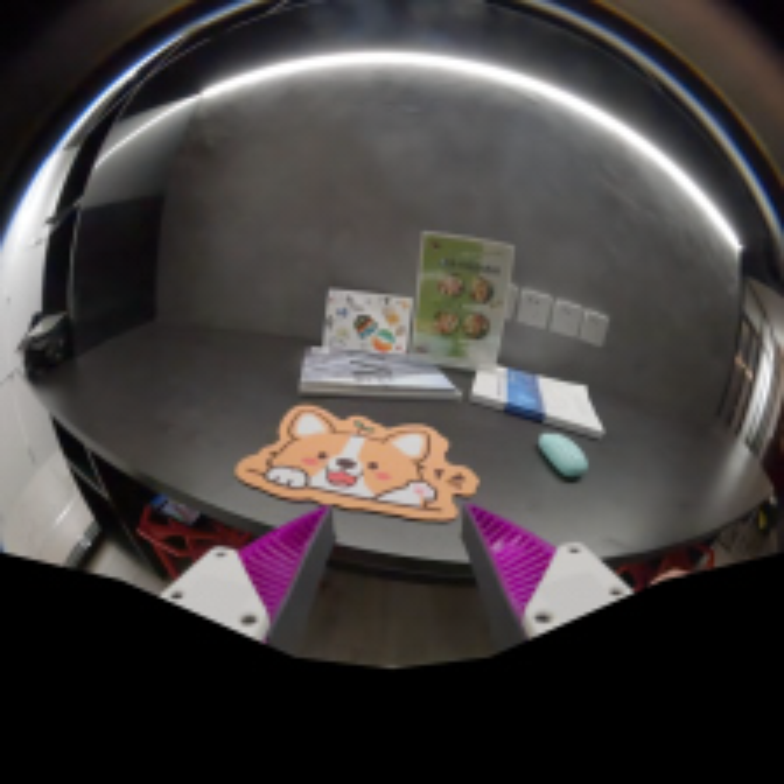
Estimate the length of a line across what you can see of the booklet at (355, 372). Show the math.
Physical size ≈ 30.5 cm
Endpoints: (303, 370), (450, 378)
Apparent size = √((450 − 303)² + (378 − 370)²) = 147 px
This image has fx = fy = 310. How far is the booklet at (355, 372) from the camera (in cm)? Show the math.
Distance = focal length × physical size / apparent size = 310 × 30.5 / 147 = 64.3 cm
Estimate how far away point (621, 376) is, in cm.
75.4
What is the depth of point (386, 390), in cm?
55.2
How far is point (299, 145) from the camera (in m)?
0.602
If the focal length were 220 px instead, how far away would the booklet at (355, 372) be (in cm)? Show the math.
Distance = focal length × physical size / apparent size = 220 × 30.5 / 147 = 45.6 cm
